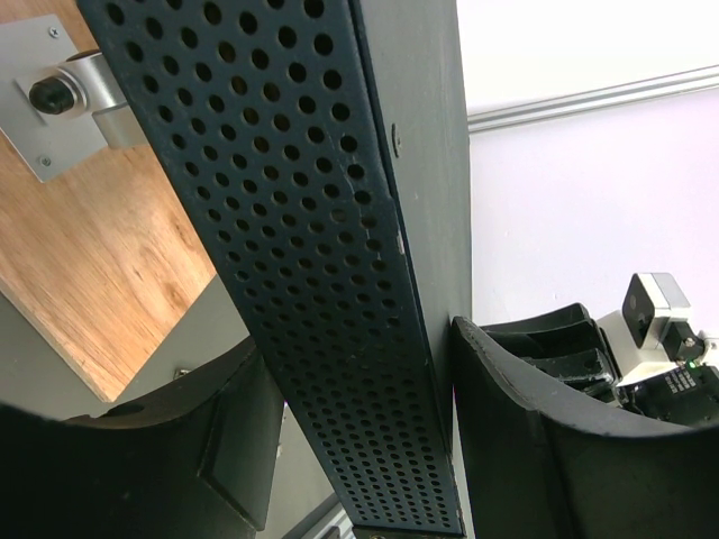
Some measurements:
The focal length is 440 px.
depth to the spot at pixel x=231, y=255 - 9 centimeters
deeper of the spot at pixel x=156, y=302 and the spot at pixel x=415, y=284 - the spot at pixel x=156, y=302
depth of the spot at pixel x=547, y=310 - 85 centimeters
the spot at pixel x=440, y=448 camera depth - 12 centimeters
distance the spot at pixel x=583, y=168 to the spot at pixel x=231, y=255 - 91 centimeters
